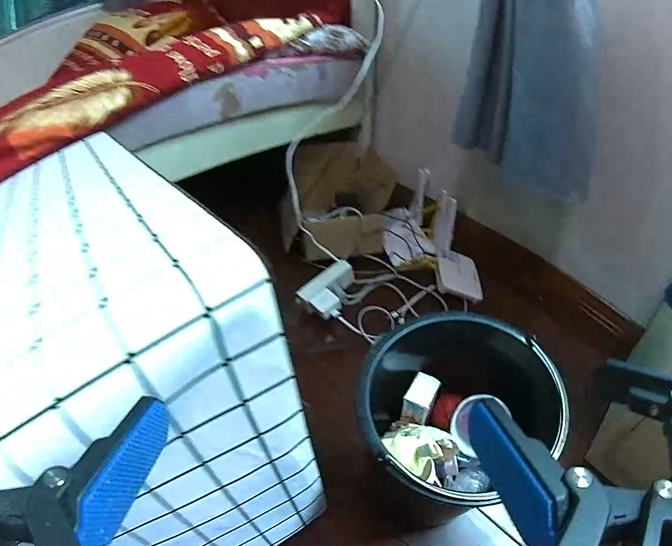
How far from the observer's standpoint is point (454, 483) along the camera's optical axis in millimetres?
394

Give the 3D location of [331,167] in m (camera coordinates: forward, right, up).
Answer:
(1.016, -0.011, 0.308)

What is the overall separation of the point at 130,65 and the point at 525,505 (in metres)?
0.804

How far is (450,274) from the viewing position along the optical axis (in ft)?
2.621

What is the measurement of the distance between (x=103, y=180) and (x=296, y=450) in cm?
32.1

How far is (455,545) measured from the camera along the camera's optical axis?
1.301 ft

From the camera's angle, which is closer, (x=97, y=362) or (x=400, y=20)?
(x=97, y=362)

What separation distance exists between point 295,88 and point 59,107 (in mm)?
532

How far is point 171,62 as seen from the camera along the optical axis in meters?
0.569

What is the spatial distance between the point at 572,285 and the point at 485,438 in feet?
2.788

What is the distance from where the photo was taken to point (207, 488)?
0.738ft

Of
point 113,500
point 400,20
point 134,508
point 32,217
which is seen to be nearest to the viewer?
point 113,500

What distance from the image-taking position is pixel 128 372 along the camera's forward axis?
0.147m

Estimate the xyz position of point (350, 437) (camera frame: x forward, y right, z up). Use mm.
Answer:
(546, 27, -269)

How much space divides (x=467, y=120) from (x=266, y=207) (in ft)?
2.243

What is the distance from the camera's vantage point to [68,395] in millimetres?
128

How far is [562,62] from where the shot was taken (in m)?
0.428

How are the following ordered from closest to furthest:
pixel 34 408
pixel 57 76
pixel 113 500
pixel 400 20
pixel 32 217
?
pixel 113 500 → pixel 34 408 → pixel 32 217 → pixel 400 20 → pixel 57 76

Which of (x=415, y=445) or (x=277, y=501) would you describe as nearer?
(x=277, y=501)

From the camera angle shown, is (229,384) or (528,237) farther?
(528,237)

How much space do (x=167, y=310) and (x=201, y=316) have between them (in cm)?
1.8

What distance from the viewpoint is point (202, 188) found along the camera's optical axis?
3.971ft

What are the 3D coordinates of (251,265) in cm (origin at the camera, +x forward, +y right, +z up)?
(18.8, -4.5, 0.4)
